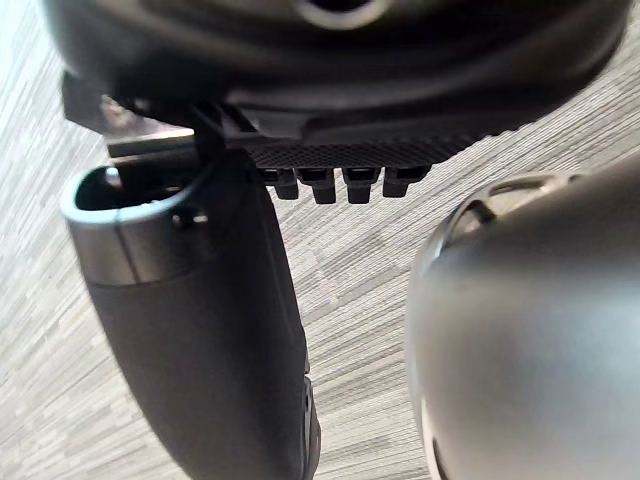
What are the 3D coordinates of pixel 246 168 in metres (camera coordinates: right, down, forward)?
(-0.013, -0.013, 0.050)

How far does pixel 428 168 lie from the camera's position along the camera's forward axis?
0.092 m

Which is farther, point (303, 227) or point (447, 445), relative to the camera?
point (303, 227)

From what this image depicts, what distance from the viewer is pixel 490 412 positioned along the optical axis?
0.073m

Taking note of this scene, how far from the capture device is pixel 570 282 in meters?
0.076

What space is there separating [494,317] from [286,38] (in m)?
0.082

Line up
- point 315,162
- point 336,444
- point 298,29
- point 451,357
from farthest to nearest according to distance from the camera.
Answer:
1. point 336,444
2. point 451,357
3. point 315,162
4. point 298,29

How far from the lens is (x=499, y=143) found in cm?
50.4

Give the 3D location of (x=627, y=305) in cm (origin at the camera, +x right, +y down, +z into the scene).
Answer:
(7.3, 1.5, 7.2)

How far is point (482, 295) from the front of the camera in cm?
8.8

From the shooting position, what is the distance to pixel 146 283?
4.2 centimetres

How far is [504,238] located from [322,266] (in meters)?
0.569

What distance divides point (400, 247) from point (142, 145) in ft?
1.863

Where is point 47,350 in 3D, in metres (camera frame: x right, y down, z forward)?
(-1.150, 0.435, 1.215)

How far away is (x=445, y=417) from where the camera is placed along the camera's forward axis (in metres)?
0.083

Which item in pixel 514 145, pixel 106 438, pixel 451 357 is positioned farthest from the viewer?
pixel 106 438

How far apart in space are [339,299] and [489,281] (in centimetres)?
56.8

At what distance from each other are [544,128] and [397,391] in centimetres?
53.4

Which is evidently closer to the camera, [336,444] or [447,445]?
[447,445]

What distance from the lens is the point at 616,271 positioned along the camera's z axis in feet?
0.237

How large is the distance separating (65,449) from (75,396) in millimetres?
285

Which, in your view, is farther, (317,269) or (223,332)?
(317,269)

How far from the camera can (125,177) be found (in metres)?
0.044
